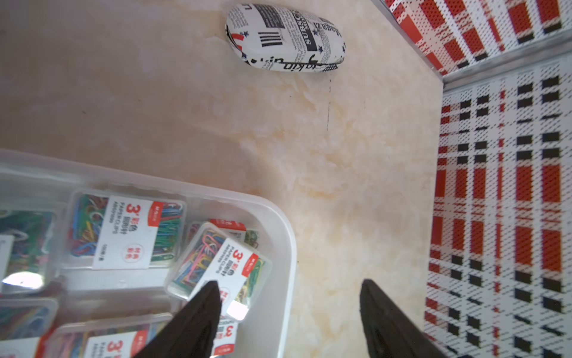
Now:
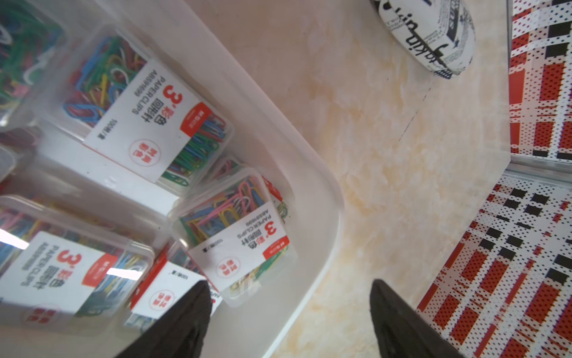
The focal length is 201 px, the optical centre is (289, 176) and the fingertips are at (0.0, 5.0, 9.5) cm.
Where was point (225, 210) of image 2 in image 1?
[201, 260]
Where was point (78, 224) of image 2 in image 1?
[112, 322]
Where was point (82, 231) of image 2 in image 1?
[116, 324]
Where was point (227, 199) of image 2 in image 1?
[198, 252]
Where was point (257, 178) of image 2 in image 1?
[212, 228]
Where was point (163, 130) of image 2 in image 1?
[137, 232]
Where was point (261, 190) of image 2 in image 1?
[220, 234]
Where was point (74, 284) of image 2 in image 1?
out of view
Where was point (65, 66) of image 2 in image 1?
[63, 229]
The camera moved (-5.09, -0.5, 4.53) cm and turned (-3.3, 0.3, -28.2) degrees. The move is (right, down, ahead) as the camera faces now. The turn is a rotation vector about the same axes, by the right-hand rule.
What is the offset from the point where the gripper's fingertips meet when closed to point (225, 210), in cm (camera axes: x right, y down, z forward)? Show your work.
Match in image 1: (201, 260)
Lens distortion: small
Corrected for the turn = (201, 260) rotated by (3.3, -0.3, 28.2) degrees = (175, 197)
Disparity in x = 175 - 225 = -50 px
Pixels from centre = 175 - 289 = -114 px
Depth = (focal length × move right - pixels from centre × move ahead) / disparity = (201 × (-5.09) - (-114) × 4.53) / (-50) = (-1023.09 - (-516.42)) / (-50) = -506.67 / (-50) = 10.1 cm
Right of the camera = (x - centre x) × depth / focal length = (225 - 289) × 10.1 / 201 = -3.2 cm
Down from the camera = (y - centre y) × depth / focal length = (210 - 176) × 10.1 / 201 = 1.7 cm
From the fingertips = (right, down, depth) - fingertips = (-3.2, 1.7, 10.1) - (0.0, 5.0, 9.5) = (-3.2, -3.3, 0.6) cm
Between the fingers? no
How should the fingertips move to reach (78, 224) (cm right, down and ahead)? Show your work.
Match in image 1: (112, 322)
Lens distortion: small, but non-square pixels can throw off triangulation
Depth ≈ 10.0 cm
Right of the camera ≈ -10.5 cm
Down from the camera ≈ 2.2 cm
From the fingertips = (right, down, depth) - fingertips = (-10.5, 2.2, 10.0) - (0.0, 5.0, 9.5) = (-10.5, -2.8, 0.5) cm
Between the fingers? no
